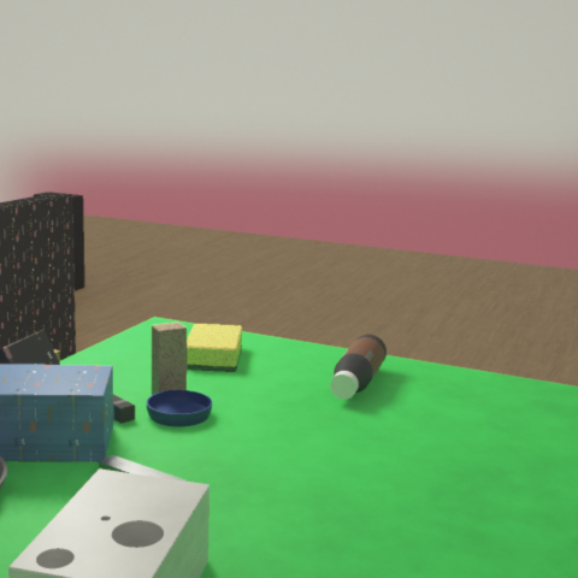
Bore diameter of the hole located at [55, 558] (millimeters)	24
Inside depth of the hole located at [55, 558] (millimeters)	8
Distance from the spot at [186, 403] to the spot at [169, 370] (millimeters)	43
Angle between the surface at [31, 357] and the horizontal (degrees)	63
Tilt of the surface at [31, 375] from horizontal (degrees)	0
